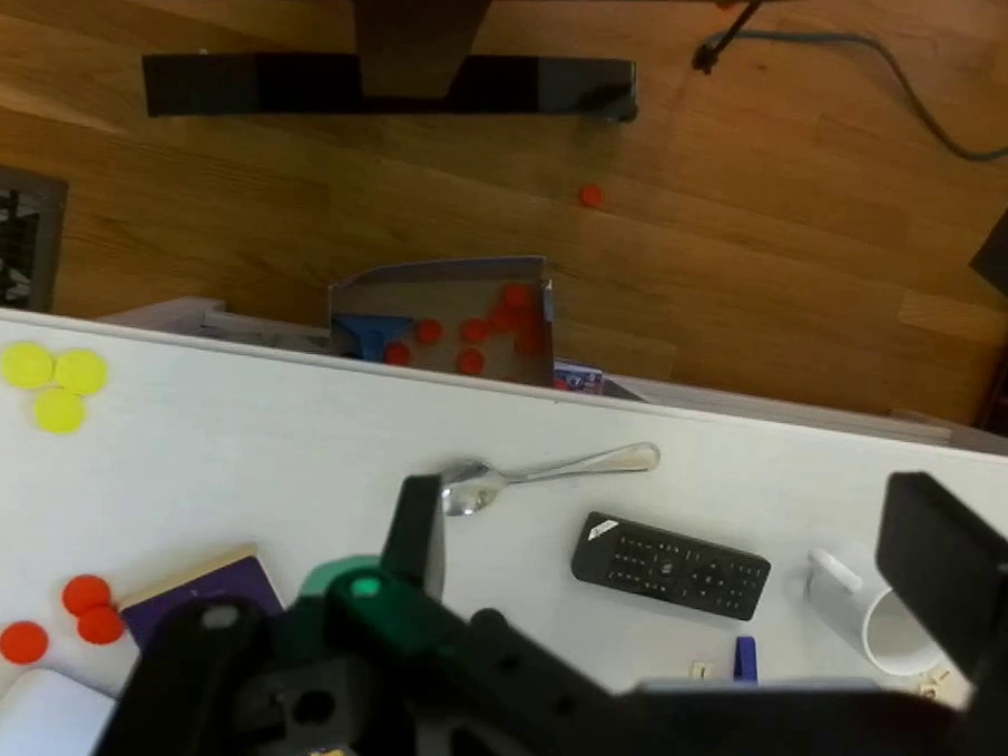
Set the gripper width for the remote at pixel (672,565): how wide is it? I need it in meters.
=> I'd say 0.057 m.
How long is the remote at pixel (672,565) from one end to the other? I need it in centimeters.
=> 15.8 cm.
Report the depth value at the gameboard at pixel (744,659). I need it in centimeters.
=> The gameboard at pixel (744,659) sits about 69.9 cm away.
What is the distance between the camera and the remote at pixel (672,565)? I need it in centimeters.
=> Roughly 65.4 cm.
